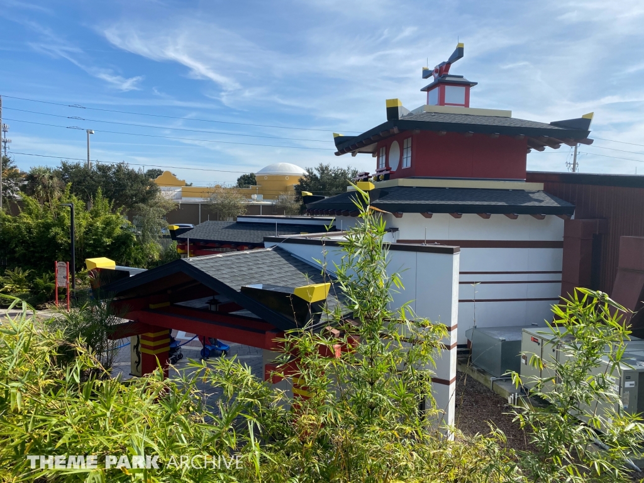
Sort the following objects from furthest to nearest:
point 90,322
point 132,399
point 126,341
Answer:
point 126,341 > point 90,322 > point 132,399

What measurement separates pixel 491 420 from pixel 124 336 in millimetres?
6342

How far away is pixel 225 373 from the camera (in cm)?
364

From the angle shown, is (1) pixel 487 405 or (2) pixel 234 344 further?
(2) pixel 234 344

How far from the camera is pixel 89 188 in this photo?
32.2 m

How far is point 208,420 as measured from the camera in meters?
6.37

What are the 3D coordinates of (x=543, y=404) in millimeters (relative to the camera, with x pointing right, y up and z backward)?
(4070, -2985, -7809)

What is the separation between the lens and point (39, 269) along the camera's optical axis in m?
16.9

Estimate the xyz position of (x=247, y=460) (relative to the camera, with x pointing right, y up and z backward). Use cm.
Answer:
(-51, -151, -292)

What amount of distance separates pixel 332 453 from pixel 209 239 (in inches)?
501

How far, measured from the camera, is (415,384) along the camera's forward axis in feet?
12.5

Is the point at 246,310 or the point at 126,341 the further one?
the point at 126,341

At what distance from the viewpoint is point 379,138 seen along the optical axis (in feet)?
38.5

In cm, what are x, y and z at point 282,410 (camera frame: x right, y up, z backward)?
(-33, -141, -354)

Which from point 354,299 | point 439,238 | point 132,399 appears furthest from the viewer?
point 439,238

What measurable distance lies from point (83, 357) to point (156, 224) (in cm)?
2063

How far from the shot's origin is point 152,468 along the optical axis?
2299mm

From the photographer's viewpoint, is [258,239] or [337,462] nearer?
[337,462]

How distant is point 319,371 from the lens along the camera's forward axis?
3678mm

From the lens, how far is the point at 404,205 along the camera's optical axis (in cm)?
944

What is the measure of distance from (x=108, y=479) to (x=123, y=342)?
11329 mm

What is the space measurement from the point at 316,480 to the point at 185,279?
13.9 ft

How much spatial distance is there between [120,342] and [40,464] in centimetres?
950
